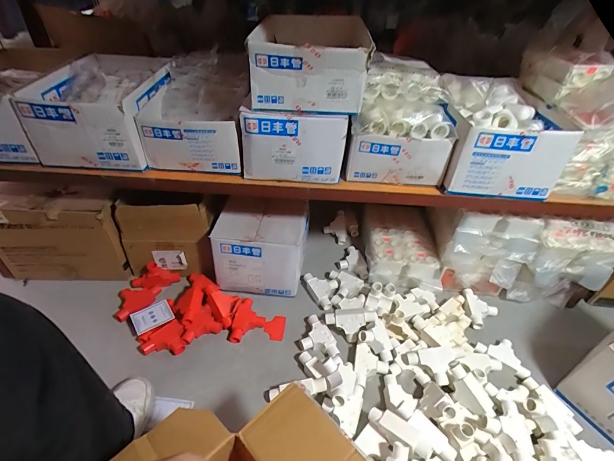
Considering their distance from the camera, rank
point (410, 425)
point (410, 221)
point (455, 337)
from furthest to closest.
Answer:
point (410, 221), point (455, 337), point (410, 425)

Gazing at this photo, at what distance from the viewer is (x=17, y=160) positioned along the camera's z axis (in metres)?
0.61

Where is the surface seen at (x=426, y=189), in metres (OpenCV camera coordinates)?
(0.246, -0.084, 0.692)

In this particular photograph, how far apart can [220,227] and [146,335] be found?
27.4 cm

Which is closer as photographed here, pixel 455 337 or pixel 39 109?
pixel 39 109

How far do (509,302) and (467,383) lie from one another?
13.97 inches

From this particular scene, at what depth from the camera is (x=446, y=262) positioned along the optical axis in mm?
848

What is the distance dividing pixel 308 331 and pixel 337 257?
0.939ft

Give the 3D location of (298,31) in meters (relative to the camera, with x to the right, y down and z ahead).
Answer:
(-0.017, -0.410, 0.682)

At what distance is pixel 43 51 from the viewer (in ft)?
2.14

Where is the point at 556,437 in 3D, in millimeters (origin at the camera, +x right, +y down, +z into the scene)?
(425, 353, 581)

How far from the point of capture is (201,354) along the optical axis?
0.73 metres

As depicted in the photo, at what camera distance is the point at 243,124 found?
587 mm

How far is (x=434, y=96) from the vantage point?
0.63 meters

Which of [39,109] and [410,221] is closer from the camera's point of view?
[39,109]

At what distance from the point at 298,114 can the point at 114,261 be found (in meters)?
0.56

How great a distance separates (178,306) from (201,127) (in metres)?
0.40

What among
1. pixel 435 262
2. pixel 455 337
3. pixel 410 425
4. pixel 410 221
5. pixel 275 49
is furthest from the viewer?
pixel 410 221

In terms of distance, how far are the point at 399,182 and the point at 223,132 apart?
0.36 metres

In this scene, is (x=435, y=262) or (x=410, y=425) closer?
(x=410, y=425)

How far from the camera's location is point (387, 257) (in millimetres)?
857

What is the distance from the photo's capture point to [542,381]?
2.293ft

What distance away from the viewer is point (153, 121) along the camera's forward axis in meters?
0.60
